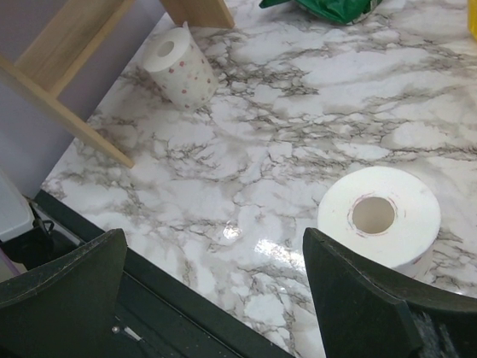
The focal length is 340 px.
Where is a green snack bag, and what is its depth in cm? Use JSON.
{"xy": [344, 5], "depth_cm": 58.4}
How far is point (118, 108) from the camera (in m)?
0.803
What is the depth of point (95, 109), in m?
0.844
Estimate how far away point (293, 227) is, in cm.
47.5
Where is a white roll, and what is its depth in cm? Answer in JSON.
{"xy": [380, 212], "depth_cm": 32.8}
